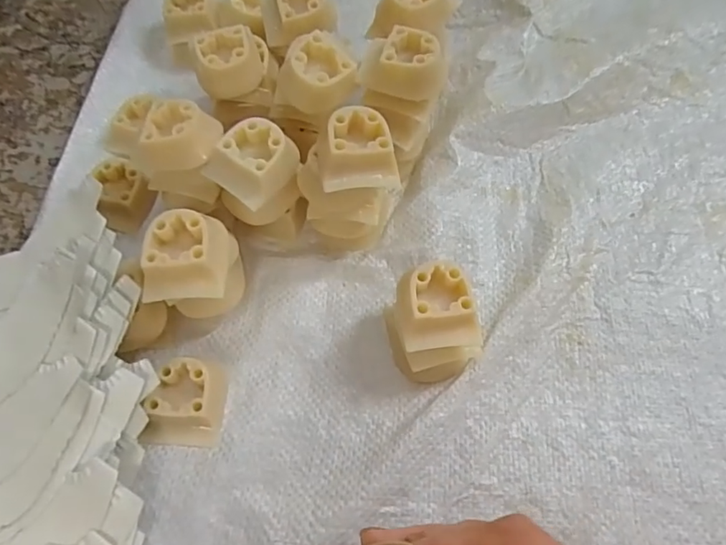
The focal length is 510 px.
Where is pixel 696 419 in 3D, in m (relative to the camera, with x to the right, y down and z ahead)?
(0.176, 0.077, 0.268)

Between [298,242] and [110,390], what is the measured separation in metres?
0.128

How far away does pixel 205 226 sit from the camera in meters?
0.237

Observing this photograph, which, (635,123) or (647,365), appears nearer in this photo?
(647,365)

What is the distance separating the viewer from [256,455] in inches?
9.91

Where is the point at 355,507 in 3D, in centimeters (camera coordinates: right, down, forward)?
(-0.4, 10.9, 23.7)

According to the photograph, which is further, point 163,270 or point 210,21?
point 210,21

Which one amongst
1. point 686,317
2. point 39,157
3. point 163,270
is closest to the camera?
point 163,270

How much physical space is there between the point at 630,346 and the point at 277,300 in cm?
20.0

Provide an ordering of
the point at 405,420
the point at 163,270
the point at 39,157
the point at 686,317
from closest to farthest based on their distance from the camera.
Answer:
the point at 163,270, the point at 405,420, the point at 686,317, the point at 39,157

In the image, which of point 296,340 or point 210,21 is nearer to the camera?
point 296,340

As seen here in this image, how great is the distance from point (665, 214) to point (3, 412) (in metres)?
0.381

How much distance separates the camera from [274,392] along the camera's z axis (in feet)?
0.872

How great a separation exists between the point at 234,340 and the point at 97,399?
0.235 ft

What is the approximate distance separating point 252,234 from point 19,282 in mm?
121

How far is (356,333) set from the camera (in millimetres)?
282

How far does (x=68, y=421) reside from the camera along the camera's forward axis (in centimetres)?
22.9

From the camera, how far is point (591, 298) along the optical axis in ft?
0.967

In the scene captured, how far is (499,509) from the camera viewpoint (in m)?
0.244

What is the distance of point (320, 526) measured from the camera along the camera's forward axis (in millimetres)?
234

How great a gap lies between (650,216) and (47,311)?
1.133ft

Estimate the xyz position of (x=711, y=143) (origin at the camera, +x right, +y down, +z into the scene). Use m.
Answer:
(0.237, -0.088, 0.346)

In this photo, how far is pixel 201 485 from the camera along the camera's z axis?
0.795ft
